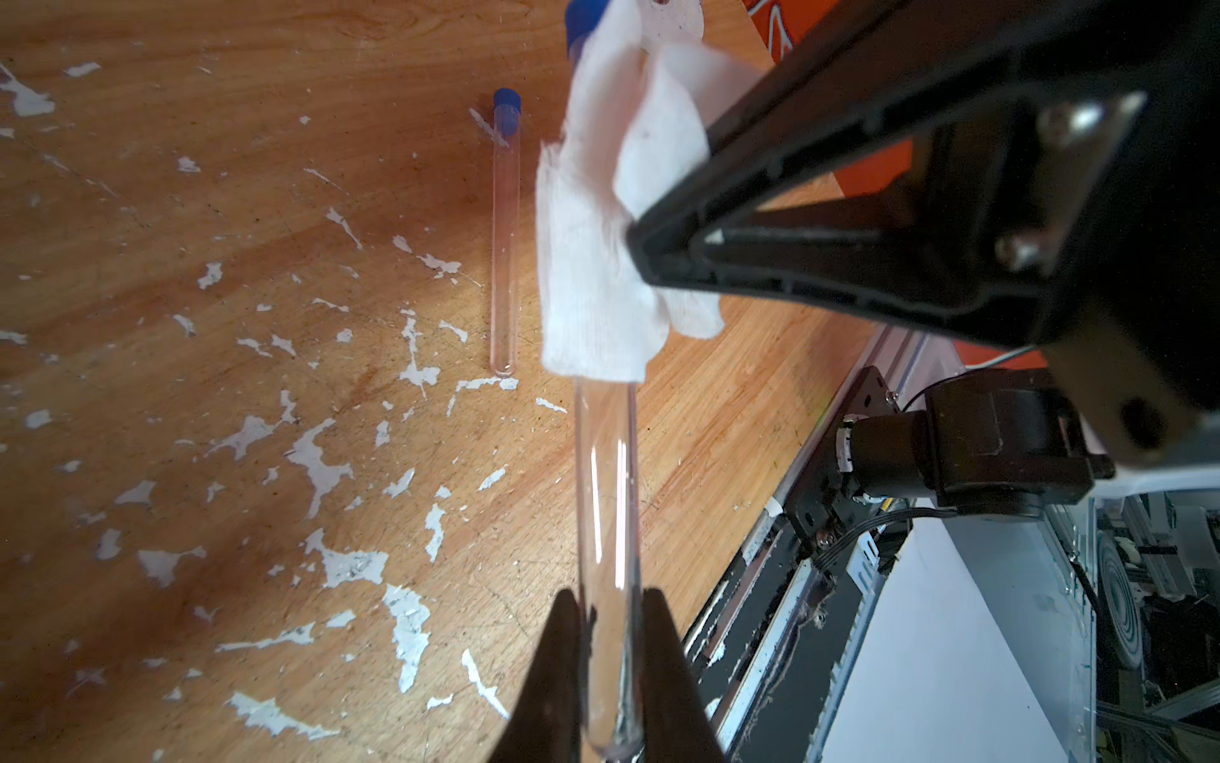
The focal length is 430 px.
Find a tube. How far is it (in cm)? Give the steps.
Pixel: (510, 144)
Opposite edges: (502, 376), (507, 88)
Apparent span = sqrt((507 - 502)^2 + (376 - 88)^2) = 288 px
Physical span: about 15.9 cm
Distance from the camera = focal length * physical span / apparent span = 430 * 15.9 / 288 = 23.7 cm
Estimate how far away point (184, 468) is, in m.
0.153
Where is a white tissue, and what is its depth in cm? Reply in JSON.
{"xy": [633, 144], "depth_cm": 7.8}
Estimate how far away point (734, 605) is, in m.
0.278
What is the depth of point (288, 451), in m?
0.170
